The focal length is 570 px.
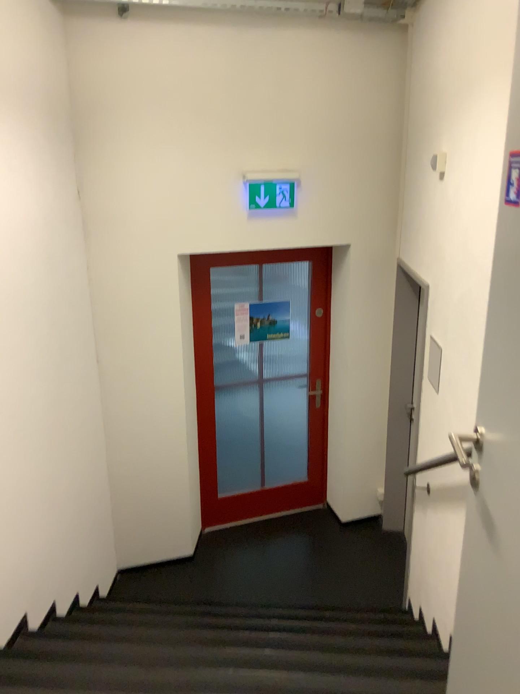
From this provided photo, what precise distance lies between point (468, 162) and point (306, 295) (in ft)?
7.12

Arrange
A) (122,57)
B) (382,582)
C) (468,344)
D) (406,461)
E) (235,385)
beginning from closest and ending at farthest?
(468,344) → (122,57) → (382,582) → (406,461) → (235,385)

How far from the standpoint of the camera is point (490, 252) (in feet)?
4.64

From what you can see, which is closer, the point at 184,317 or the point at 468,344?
the point at 468,344

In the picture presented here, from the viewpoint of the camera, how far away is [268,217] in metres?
3.52

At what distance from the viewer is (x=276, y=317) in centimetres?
409

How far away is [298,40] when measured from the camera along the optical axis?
10.8ft

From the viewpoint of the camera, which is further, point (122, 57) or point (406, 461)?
point (406, 461)

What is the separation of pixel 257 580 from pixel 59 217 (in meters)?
2.52

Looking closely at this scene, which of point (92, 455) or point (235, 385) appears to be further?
point (235, 385)

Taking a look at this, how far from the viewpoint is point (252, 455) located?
4320 millimetres

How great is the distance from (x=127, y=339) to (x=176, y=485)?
3.58 ft

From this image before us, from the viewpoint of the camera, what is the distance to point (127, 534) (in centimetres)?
373

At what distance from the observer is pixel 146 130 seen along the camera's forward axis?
316cm

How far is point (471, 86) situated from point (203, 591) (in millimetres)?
3106

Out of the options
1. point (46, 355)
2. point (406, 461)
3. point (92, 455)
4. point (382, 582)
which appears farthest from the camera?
point (406, 461)

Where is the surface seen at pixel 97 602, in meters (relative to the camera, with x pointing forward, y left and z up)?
(3.24, 0.91, -1.48)

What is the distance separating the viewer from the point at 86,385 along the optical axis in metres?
3.24

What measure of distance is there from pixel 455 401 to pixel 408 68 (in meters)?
2.10

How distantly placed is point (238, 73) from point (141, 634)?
2893 millimetres

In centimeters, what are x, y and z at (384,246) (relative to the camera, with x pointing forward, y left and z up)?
(386, -85, 62)

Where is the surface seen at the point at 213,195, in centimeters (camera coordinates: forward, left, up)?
(338, 26, 85)

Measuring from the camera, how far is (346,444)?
412 centimetres
